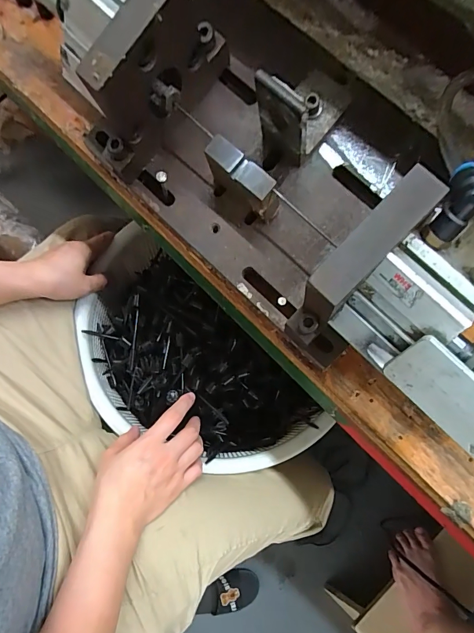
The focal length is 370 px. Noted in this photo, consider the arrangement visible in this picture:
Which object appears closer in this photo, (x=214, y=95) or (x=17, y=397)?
(x=214, y=95)

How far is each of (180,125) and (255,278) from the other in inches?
4.75

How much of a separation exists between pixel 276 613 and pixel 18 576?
33.25 inches

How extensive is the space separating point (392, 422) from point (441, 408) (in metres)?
0.065

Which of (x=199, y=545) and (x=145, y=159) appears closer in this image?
(x=145, y=159)

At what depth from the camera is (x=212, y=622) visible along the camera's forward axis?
79.6cm

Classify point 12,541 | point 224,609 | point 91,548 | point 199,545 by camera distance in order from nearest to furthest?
point 12,541 < point 91,548 < point 199,545 < point 224,609

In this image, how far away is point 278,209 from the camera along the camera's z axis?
278 mm

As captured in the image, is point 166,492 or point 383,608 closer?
point 166,492

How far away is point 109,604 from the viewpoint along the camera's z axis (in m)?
0.247

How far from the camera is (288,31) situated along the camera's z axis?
12.06 inches

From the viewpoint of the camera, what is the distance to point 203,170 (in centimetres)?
29.8

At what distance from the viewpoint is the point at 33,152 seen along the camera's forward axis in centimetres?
119.3

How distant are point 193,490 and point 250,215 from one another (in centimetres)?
27.6

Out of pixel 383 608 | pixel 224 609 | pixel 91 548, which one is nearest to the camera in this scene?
pixel 91 548

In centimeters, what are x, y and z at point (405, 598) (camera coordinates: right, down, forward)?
(32.7, 55.1, 62.8)

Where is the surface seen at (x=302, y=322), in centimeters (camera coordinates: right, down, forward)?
(3.9, 1.1, 24.0)

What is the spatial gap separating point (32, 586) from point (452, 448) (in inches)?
13.00

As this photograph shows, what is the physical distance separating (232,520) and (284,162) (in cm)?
33.0

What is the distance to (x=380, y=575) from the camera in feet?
2.566

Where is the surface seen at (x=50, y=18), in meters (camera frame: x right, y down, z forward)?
(-0.165, -0.240, 0.389)

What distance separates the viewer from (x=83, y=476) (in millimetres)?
344

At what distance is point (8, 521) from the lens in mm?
235
